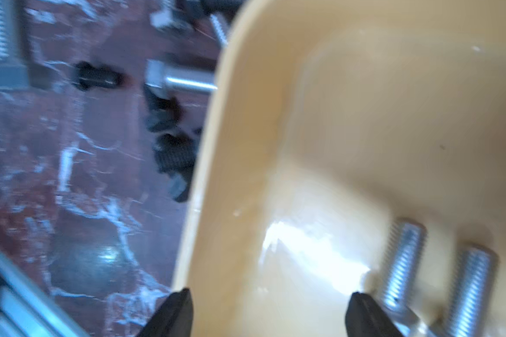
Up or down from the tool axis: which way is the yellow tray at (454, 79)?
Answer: You'd move up.
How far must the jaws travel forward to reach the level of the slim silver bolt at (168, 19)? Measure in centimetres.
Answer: Still 11.8 centimetres.
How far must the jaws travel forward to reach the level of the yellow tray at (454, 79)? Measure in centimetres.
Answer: Still 7.1 centimetres.
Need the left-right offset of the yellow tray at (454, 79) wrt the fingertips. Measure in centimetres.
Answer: Best guess: 8.6 centimetres right.
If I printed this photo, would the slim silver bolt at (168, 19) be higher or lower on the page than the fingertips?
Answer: In the photo, the slim silver bolt at (168, 19) appears higher than the fingertips.
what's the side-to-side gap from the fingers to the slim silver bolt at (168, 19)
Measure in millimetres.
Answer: Looks like 59 millimetres left.
